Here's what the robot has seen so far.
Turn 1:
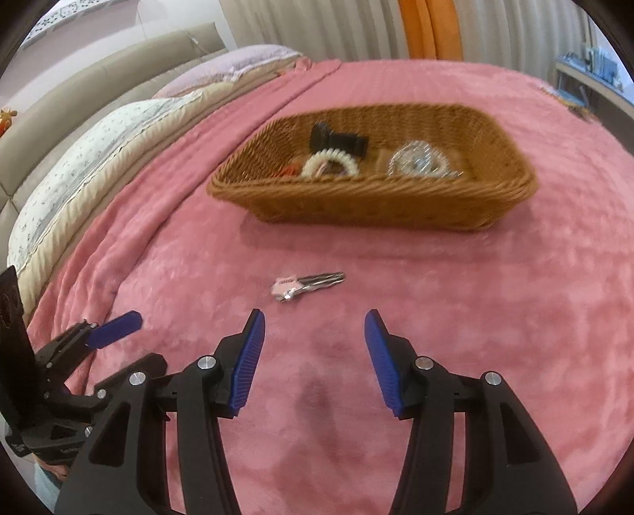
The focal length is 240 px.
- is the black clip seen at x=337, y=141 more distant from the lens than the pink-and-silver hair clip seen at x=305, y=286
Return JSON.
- {"result": true}
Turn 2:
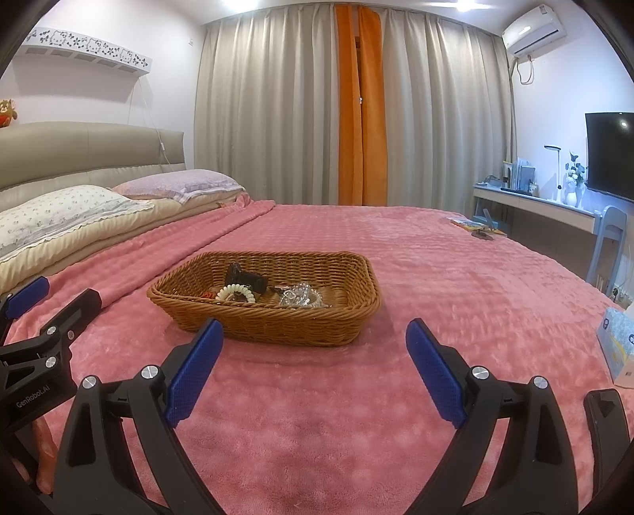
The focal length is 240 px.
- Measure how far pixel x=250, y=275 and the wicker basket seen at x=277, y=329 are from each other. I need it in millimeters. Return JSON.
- {"result_mm": 102}
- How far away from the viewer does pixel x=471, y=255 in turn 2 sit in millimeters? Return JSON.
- {"result_mm": 560}
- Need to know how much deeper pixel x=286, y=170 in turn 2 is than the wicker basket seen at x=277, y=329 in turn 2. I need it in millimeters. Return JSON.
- {"result_mm": 1747}
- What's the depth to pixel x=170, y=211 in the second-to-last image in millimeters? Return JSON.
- {"result_mm": 319}
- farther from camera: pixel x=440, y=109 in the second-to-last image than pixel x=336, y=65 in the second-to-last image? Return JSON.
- {"result": false}
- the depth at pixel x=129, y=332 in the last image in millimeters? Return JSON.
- {"result_mm": 255}
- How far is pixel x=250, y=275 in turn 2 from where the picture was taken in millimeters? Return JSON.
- {"result_mm": 324}
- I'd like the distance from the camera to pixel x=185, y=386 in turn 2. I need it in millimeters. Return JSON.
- {"result_mm": 69}
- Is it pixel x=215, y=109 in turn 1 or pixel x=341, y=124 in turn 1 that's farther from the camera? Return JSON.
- {"result": "pixel x=215, y=109 in turn 1"}
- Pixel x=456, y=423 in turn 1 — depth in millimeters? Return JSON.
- {"result_mm": 96}
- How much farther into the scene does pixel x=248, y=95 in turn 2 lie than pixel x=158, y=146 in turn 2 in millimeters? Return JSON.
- {"result_mm": 520}
